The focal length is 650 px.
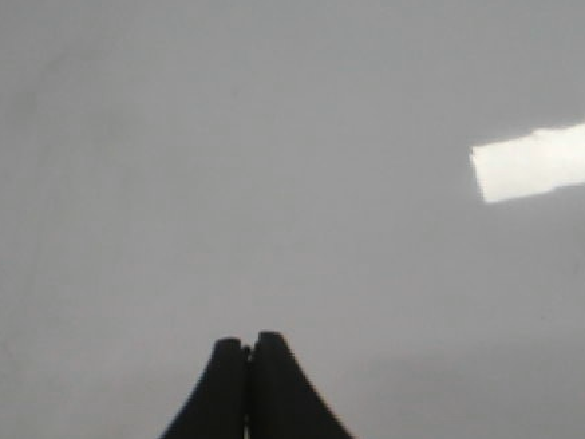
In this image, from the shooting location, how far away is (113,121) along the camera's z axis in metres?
0.333

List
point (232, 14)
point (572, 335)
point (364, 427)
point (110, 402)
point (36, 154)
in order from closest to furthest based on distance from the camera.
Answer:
point (572, 335)
point (364, 427)
point (110, 402)
point (232, 14)
point (36, 154)

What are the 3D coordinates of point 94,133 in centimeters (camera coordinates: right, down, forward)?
(-10.4, -4.5, 33.7)

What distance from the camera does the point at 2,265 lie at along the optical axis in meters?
0.336

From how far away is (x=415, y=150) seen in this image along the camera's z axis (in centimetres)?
24.3

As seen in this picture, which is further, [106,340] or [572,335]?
[106,340]

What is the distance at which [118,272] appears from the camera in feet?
0.969

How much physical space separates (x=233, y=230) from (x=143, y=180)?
6.3cm

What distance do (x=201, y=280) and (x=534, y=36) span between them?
0.512 feet

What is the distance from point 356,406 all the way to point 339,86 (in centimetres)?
12.7

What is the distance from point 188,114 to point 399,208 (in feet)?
0.399

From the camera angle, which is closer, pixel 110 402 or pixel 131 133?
pixel 110 402

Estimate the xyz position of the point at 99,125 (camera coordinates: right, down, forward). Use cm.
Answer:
(-10.1, -4.9, 33.7)

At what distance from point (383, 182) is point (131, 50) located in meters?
0.173

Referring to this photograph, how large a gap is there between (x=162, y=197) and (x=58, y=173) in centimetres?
7.8

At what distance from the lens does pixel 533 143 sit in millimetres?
223

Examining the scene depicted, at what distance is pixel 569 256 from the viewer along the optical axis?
0.206m

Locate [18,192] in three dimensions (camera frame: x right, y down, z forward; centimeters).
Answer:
(-15.0, -1.5, 35.1)

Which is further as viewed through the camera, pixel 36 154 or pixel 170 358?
pixel 36 154

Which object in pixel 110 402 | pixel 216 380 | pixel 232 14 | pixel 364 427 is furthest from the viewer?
pixel 232 14

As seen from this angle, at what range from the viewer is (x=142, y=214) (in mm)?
300

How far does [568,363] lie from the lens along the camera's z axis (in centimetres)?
19.6

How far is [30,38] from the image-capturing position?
0.393 meters
